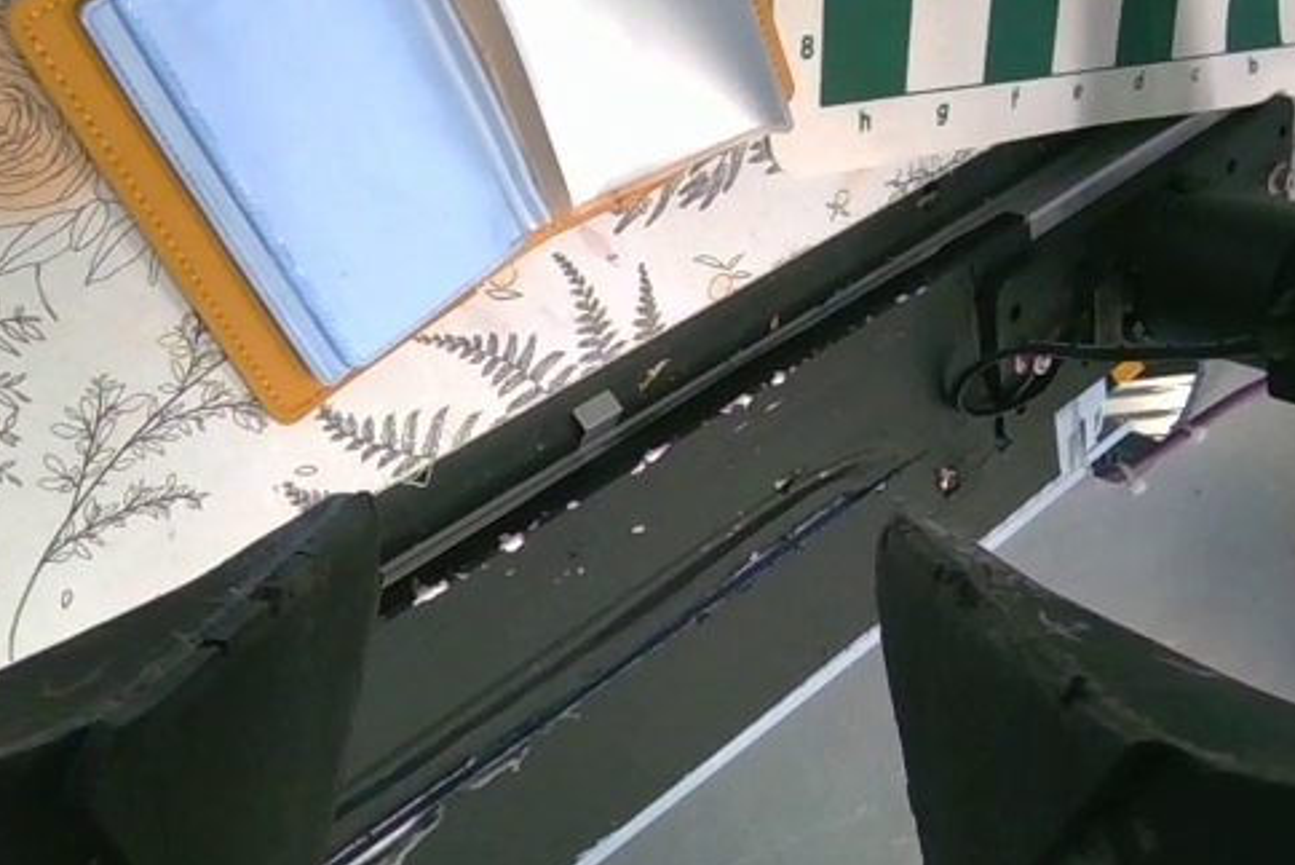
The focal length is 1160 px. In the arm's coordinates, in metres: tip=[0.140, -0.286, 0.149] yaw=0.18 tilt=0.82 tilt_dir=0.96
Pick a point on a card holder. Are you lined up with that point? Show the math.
Card holder: pixel (303, 121)
Spot straight below the gripper: (263, 305)
Gap right in the image ≈ 0.012 m
Gap up in the image ≈ 0.038 m
Image right, in the arm's axes = (cos(yaw), sin(yaw)) = (cos(0.18), sin(0.18)) = (0.984, 0.179)
Image up, in the arm's axes = (-sin(yaw), cos(yaw)) = (-0.179, 0.984)
Move = gap right · image right + gap up · image up = 0.012 · (0.984, 0.179) + 0.038 · (-0.179, 0.984) = (0.005, 0.040) m
Goal = tip + move = (0.140, -0.286) + (0.005, 0.040) = (0.145, -0.246) m
Distance to move = √(0.005² + 0.040²) = 0.040 m
Lined up (within 0.02 m)? 0.040 ≥ 0.02, so no
